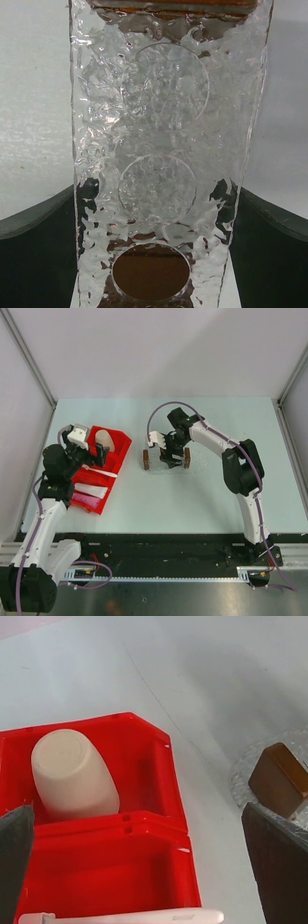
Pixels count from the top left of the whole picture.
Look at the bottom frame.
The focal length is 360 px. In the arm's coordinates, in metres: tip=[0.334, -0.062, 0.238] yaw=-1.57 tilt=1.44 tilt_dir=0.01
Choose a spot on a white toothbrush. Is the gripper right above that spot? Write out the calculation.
White toothbrush: at (121, 919)
Where the gripper would land: (158, 906)
Gap right in the picture ~ -0.031 m
Gap up in the picture ~ -0.009 m
Picture right, in the arm's axes = (cos(yaw), sin(yaw)) = (cos(-1.57), sin(-1.57)) = (0.001, -1.000)
Picture up, in the arm's axes = (-sin(yaw), cos(yaw)) = (1.000, 0.001)
Move = gap right * picture right + gap up * picture up = -0.031 * (0.001, -1.000) + (-0.009) * (1.000, 0.001) = (-0.009, 0.031) m
Goal = tip + move = (0.334, -0.062) + (-0.009, 0.031) = (0.325, -0.031) m
Distance to move = sqrt((-0.009)**2 + 0.031**2) = 0.032 m
Lined up (within 0.02 m)? 0.032 >= 0.02, so no
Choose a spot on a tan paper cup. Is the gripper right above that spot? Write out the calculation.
Tan paper cup: at (74, 775)
Where the gripper would land: (158, 906)
Gap right in the picture ~ -0.073 m
Gap up in the picture ~ 0.109 m
Picture right, in the arm's axes = (cos(yaw), sin(yaw)) = (cos(-1.57), sin(-1.57)) = (0.001, -1.000)
Picture up, in the arm's axes = (-sin(yaw), cos(yaw)) = (1.000, 0.001)
Move = gap right * picture right + gap up * picture up = -0.073 * (0.001, -1.000) + 0.109 * (1.000, 0.001) = (0.109, 0.073) m
Goal = tip + move = (0.334, -0.062) + (0.109, 0.073) = (0.443, 0.011) m
Distance to move = sqrt(0.109**2 + 0.073**2) = 0.131 m
Lined up (within 0.02 m)? 0.131 >= 0.02, so no
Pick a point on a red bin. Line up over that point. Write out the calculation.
Red bin: at (77, 724)
Where the gripper would land: (158, 906)
Gap right in the picture ~ -0.082 m
Gap up in the picture ~ 0.183 m
Picture right, in the arm's axes = (cos(yaw), sin(yaw)) = (cos(-1.57), sin(-1.57)) = (0.001, -1.000)
Picture up, in the arm's axes = (-sin(yaw), cos(yaw)) = (1.000, 0.001)
Move = gap right * picture right + gap up * picture up = -0.082 * (0.001, -1.000) + 0.183 * (1.000, 0.001) = (0.183, 0.082) m
Goal = tip + move = (0.334, -0.062) + (0.183, 0.082) = (0.517, 0.020) m
Distance to move = sqrt(0.183**2 + 0.082**2) = 0.201 m
Lined up before moving (within 0.02 m)? 0.201 >= 0.02, so no
